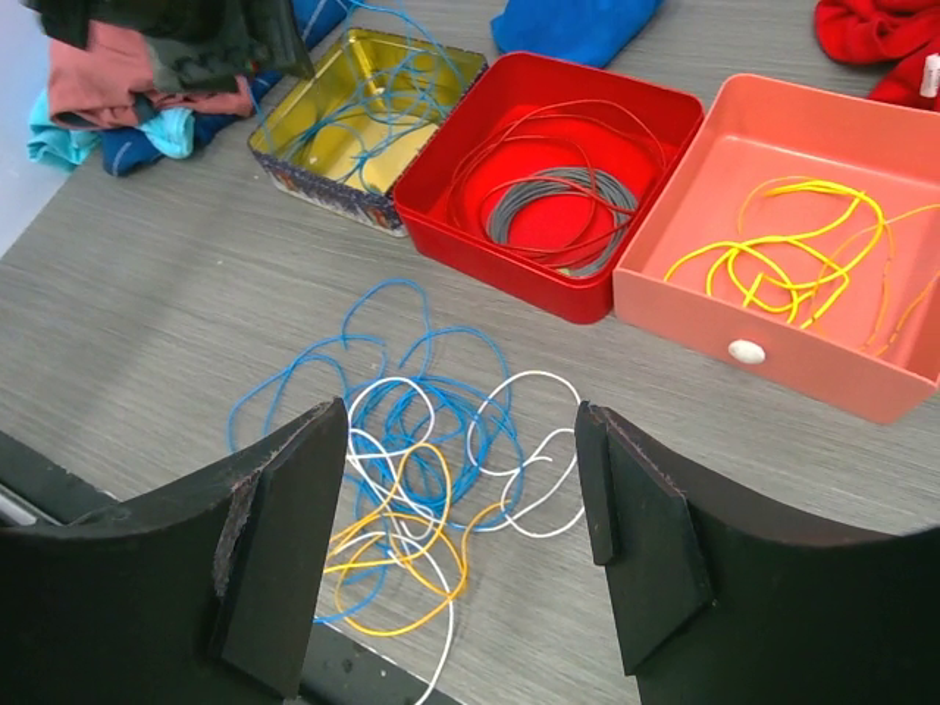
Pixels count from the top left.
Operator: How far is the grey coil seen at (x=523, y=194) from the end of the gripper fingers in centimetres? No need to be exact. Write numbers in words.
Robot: Thirty-six centimetres.
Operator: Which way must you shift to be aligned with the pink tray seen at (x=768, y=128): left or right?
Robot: Right.
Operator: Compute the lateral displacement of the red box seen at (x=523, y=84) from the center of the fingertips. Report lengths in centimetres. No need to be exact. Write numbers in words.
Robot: Right by five centimetres.
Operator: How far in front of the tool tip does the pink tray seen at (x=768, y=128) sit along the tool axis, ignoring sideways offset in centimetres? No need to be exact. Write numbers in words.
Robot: Thirty-four centimetres.
